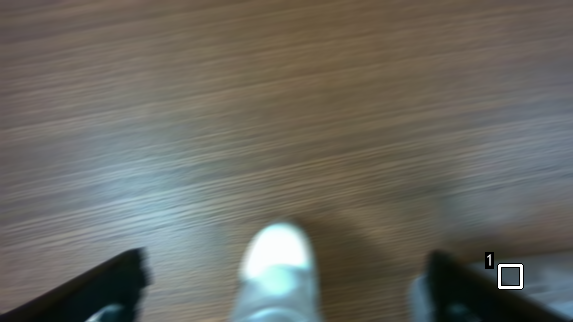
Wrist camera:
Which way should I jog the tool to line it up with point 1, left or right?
Right!

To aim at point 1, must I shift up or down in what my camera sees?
I'd say down.

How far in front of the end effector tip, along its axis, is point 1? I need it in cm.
Point 1: 8.1cm.

